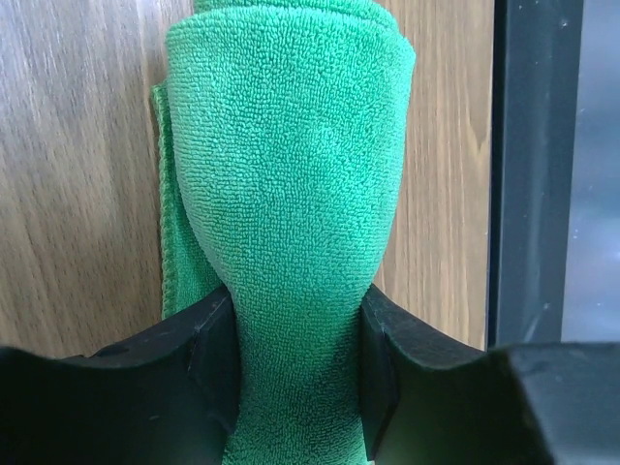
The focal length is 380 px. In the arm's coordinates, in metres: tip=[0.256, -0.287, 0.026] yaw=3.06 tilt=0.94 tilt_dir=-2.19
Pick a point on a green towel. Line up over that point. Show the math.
Green towel: pixel (287, 92)
Going straight down, the gripper lands at: (273, 271)
Offset right in the image ≈ -0.031 m (as if seen from straight overhead; perspective puts the point's pixel right of the landing spot)
Offset up in the image ≈ 0.058 m
Image right, in the arm's axes = (cos(yaw), sin(yaw)) = (cos(3.06), sin(3.06)) = (-0.997, 0.082)
Image up, in the arm's axes = (-sin(yaw), cos(yaw)) = (-0.082, -0.997)
Move = offset right × image right + offset up × image up = -0.031 × (-0.997, 0.082) + 0.058 × (-0.082, -0.997) = (0.026, -0.060) m
New position = tip + move = (0.256, -0.287) + (0.026, -0.060) = (0.282, -0.347) m
Distance to move = √(0.026² + (-0.060)²) = 0.065 m
Lined up before the move (within 0.02 m)? 0.065 ≥ 0.02, so no
